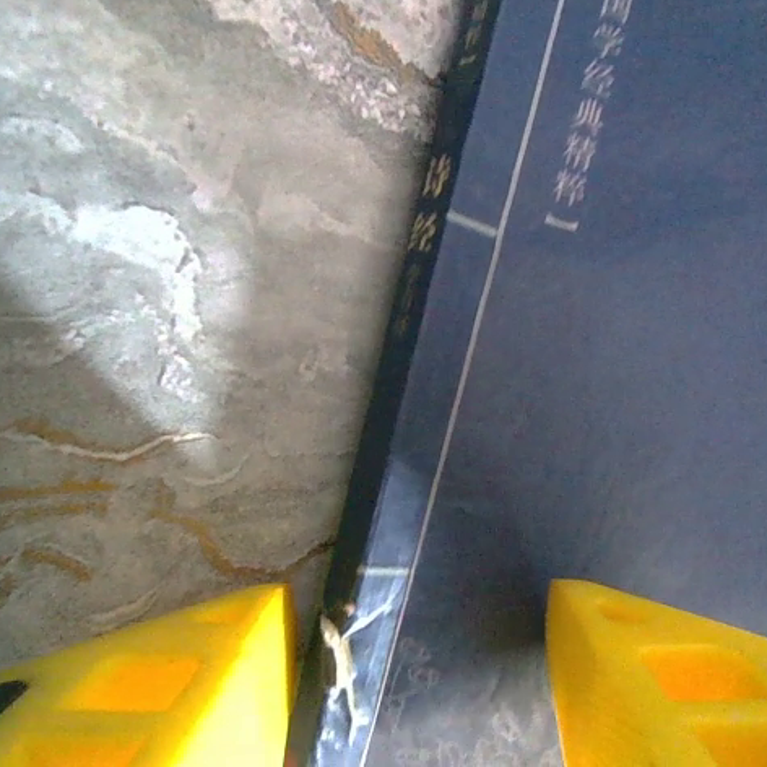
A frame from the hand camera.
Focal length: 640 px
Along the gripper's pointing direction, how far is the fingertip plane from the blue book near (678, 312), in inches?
Approx. 1.2in.
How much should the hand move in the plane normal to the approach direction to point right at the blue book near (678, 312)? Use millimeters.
Move 43mm to the right and 36mm up.
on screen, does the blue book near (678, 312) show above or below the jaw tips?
In the photo, the blue book near (678, 312) is above the jaw tips.
